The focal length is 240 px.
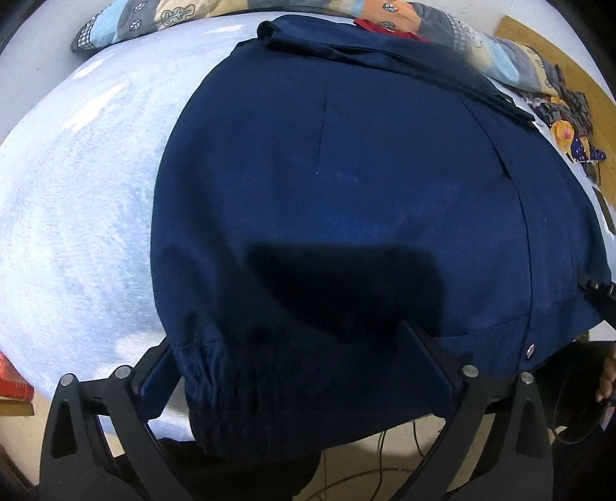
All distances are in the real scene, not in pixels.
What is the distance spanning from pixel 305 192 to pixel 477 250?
10.1 cm

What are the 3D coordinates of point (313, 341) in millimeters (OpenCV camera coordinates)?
(7, 35, 90)

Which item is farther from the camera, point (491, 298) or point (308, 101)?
point (308, 101)

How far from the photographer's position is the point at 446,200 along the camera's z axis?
4.54 inches

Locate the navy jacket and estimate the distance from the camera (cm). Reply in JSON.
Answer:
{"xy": [366, 185], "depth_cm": 11.1}

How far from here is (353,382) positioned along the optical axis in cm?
8.5

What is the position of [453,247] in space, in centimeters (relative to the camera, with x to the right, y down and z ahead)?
(8.3, -0.3, 10.6)

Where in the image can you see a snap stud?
(530, 349)

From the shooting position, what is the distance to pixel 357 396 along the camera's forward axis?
0.083 meters

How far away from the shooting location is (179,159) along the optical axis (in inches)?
4.14

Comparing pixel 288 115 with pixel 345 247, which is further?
pixel 288 115

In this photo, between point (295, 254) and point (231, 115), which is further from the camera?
point (231, 115)

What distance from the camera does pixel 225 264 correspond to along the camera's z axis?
92 millimetres

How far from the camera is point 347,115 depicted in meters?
0.130

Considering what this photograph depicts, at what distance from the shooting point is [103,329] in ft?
0.261

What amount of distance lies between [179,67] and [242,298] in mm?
288

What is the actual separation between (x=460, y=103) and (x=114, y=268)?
31.1cm

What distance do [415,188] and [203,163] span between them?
0.113 metres

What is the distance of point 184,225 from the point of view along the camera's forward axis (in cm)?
9.4
